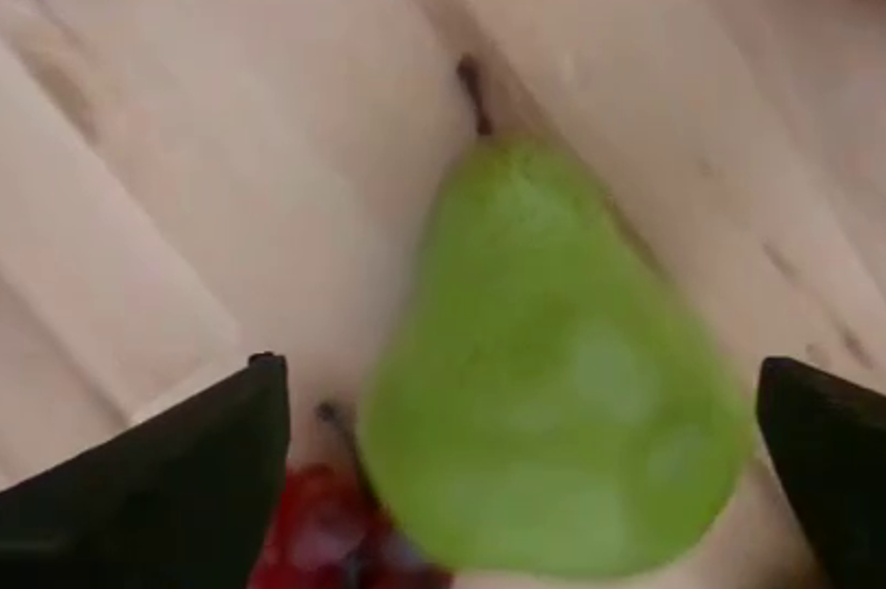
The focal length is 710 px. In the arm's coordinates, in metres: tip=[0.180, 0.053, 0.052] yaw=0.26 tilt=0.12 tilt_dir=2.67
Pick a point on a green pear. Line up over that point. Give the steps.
Green pear: pixel (553, 389)
Where the gripper would land: (535, 363)
Offset right in the picture ≈ 0.003 m
Offset up in the picture ≈ -0.004 m
Picture right, in the arm's axes = (cos(yaw), sin(yaw)) = (cos(0.26), sin(0.26)) = (0.966, 0.257)
Picture up, in the arm's axes = (-sin(yaw), cos(yaw)) = (-0.257, 0.966)
Move = offset right * picture right + offset up * picture up = 0.003 * (0.966, 0.257) + (-0.004) * (-0.257, 0.966) = (0.004, -0.003) m
Target = tip + move = (0.180, 0.053) + (0.004, -0.003) = (0.184, 0.050) m
Distance to move = sqrt(0.004^2 + (-0.003)^2) = 0.005 m
Lined up before the move (within 0.02 m)? 0.005 < 0.02, so yes
